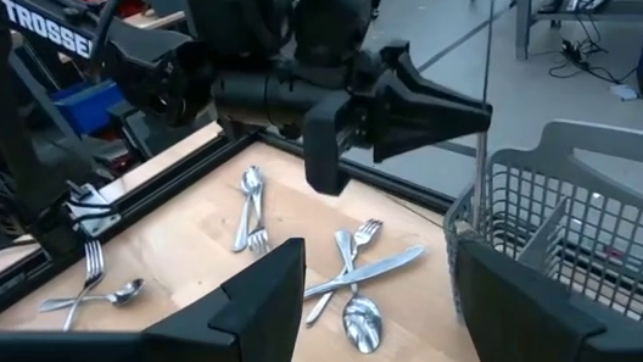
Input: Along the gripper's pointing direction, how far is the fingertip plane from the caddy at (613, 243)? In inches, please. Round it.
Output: approx. 7 inches
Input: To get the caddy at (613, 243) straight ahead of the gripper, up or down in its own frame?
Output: down
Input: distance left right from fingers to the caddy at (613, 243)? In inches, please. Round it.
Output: right: 8 inches
